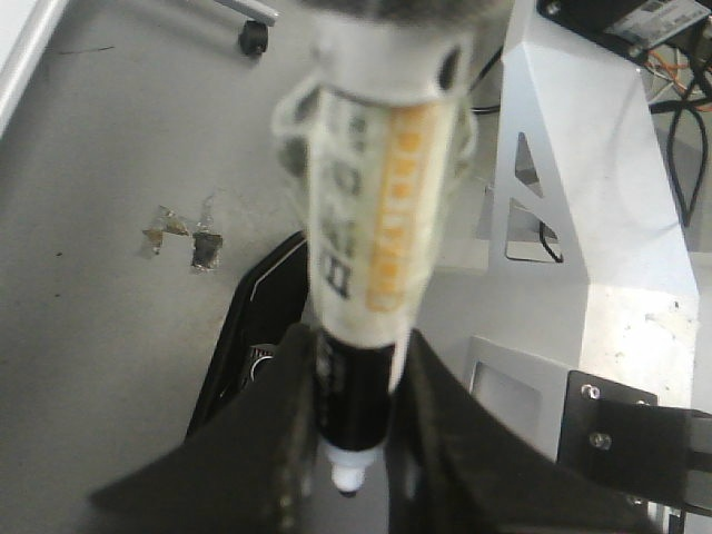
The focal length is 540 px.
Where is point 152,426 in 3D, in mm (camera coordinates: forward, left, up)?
(900, 334, -302)

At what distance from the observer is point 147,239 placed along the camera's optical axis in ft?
3.116

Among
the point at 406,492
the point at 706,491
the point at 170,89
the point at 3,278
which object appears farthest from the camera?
the point at 170,89

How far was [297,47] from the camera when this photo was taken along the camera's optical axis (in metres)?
1.127

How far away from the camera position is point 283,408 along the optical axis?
0.277ft

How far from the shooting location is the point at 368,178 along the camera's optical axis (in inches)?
2.85

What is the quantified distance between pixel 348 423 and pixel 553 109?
0.335 meters

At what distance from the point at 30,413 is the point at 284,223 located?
20.14 inches

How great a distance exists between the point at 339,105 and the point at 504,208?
0.430 metres

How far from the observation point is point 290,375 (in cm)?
9.8

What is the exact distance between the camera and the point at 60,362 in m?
0.867

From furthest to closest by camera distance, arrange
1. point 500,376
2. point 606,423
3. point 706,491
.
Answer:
point 500,376 > point 606,423 > point 706,491

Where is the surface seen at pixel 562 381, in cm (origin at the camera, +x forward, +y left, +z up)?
(32.5, -12.1, -8.2)

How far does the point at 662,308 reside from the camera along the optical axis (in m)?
0.471

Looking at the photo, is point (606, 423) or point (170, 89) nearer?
point (606, 423)

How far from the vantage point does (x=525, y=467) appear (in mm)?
69

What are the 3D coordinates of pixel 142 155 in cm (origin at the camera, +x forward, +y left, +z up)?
(97.2, 37.9, 15.4)

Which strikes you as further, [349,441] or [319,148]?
[349,441]

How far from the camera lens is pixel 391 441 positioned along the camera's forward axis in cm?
11.1

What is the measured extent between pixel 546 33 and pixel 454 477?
364 millimetres

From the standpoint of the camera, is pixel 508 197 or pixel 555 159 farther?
pixel 508 197

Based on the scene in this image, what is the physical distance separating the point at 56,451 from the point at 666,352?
84.6 cm

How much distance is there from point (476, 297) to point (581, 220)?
0.528 ft
